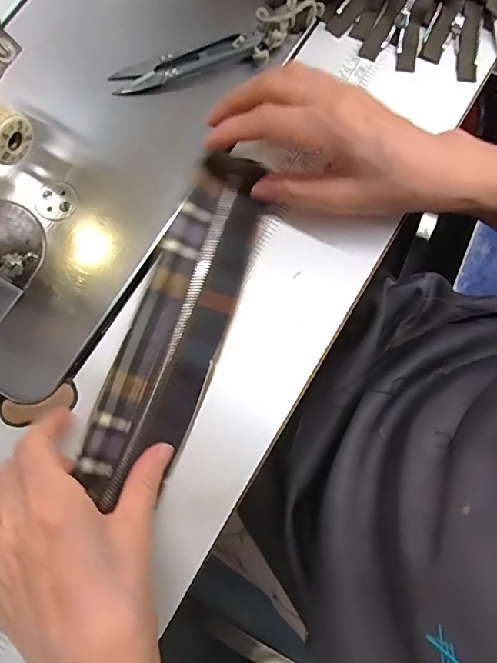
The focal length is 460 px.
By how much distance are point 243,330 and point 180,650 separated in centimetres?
70.6

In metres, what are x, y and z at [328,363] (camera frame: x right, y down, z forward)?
(0.068, 0.027, 0.388)

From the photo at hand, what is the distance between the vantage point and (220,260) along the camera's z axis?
28.3cm

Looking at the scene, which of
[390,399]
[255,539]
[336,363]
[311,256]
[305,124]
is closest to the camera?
[305,124]

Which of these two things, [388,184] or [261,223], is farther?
[261,223]

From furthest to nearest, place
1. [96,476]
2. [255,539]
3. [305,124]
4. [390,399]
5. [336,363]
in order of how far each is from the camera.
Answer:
[255,539] > [336,363] > [390,399] > [96,476] > [305,124]

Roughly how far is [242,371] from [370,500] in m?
0.127

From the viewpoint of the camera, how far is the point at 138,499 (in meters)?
0.229

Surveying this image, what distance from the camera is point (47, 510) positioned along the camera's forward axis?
19.2 centimetres

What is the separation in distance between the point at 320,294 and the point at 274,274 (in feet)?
0.104

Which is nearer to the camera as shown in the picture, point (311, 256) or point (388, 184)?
point (388, 184)

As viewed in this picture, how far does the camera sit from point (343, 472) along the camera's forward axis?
32.8cm

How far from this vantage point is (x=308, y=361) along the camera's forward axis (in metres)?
0.283

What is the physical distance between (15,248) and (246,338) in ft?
0.509

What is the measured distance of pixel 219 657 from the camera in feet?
2.499

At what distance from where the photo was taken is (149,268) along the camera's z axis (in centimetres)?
27.6

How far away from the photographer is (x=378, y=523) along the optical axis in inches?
11.23

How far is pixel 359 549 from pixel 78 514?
177 mm

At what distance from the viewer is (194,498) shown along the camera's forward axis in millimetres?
262

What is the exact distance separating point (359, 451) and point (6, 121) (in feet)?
0.947

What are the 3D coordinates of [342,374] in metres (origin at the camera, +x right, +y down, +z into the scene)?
(0.079, 0.036, 0.384)

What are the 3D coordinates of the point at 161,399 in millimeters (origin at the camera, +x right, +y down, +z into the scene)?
(-50, 39, 262)

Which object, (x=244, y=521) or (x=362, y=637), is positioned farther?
(x=244, y=521)
